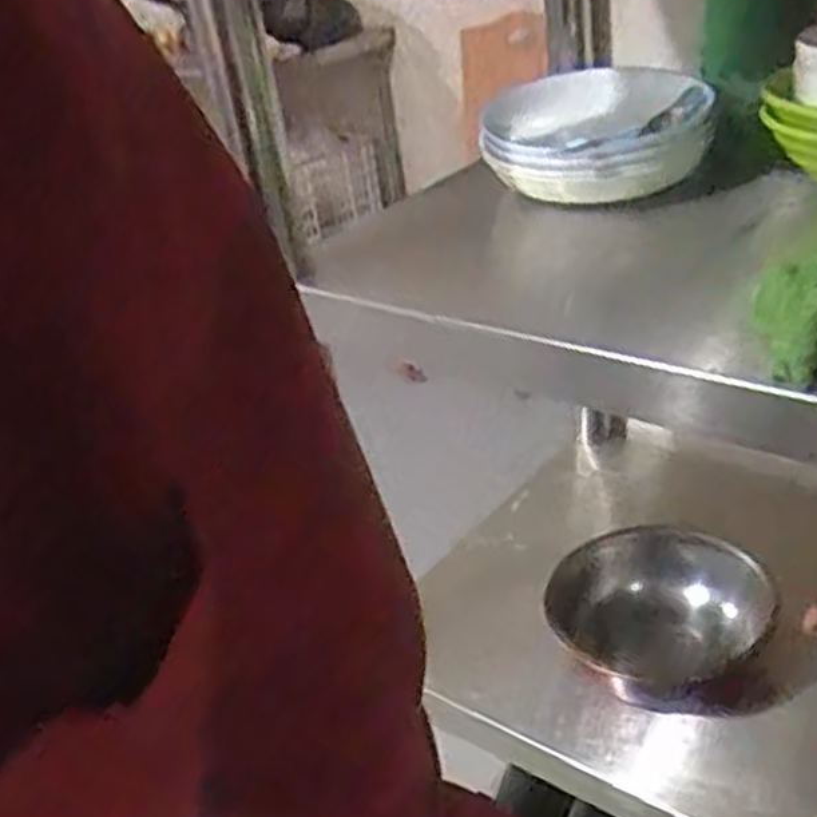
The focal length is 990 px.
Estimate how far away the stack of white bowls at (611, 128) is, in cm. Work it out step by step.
Edge pixels: (478, 135), (714, 135)
Actual size ≈ 21.0 cm
Size in pixels = 714 - 478 = 236 px
Depth = focal length * actual size / size in pixels = 990 * 21.0 / 236 = 88.1 cm
